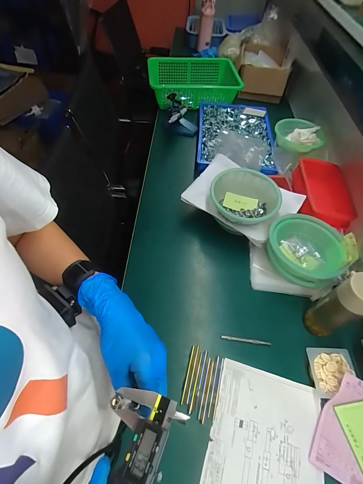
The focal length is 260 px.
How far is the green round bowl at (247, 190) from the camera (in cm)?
70.9
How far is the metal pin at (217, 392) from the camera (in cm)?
52.0
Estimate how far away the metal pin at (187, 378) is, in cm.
53.3
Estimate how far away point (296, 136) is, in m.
0.834
